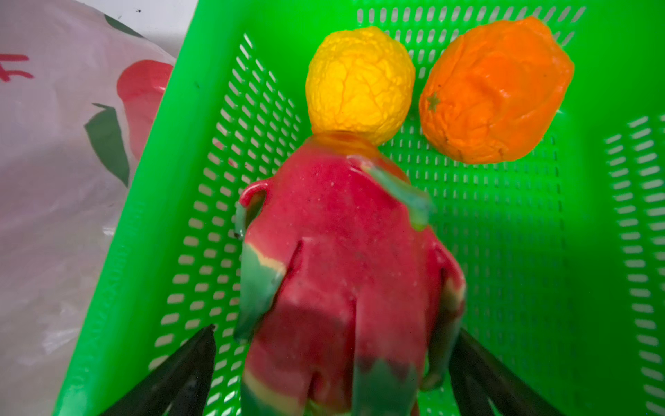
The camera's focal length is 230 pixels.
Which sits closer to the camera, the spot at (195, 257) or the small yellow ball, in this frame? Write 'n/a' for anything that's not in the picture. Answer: The spot at (195, 257).
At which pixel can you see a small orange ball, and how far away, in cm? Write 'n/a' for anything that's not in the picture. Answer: (496, 90), 11 centimetres
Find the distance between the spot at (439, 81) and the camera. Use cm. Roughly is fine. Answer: 13 centimetres.
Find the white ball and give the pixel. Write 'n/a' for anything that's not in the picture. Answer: n/a
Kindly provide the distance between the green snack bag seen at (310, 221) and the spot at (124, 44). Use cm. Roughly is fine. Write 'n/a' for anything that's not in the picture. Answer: n/a
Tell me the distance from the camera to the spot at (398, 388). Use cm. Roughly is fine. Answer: 7 centimetres.
